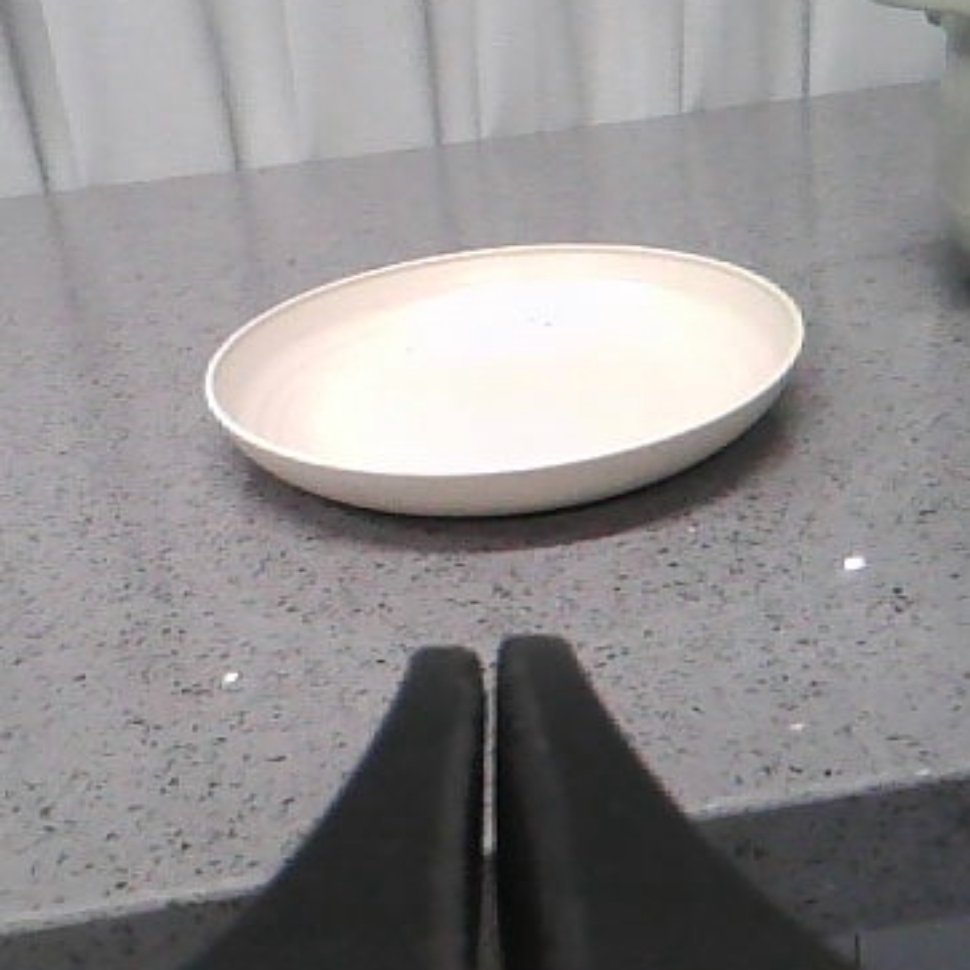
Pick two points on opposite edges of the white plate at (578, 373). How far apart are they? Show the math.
Real span ≈ 18.3 cm
Edges: (211, 410), (798, 351)
Span in the image = √((798 − 211)² + (410 − 351)²) = 590 px
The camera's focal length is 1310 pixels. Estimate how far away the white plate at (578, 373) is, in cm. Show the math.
Distance from the camera = focal length × real span ÷ span in the image = 1310 × 18.3 ÷ 590 = 40.6 cm
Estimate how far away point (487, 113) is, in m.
0.839
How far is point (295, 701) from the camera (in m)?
0.297
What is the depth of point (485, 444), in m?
0.397
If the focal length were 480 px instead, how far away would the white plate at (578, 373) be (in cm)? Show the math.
Distance from the camera = focal length × real span ÷ span in the image = 480 × 18.3 ÷ 590 = 14.9 cm
